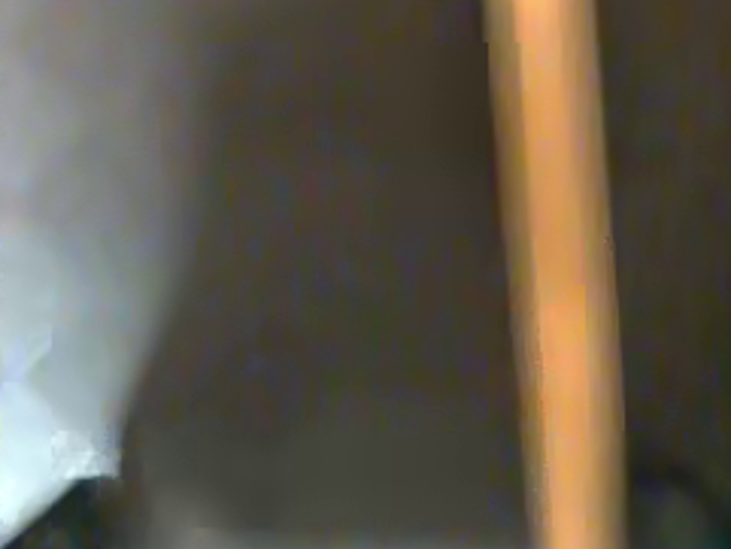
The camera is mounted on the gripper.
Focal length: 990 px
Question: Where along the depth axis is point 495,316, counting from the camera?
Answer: 9.8 centimetres.

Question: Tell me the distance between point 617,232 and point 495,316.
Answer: 1.4 centimetres.

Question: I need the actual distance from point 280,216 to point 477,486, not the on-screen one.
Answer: 3.4 centimetres.

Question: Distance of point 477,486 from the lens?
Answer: 10.1 centimetres.

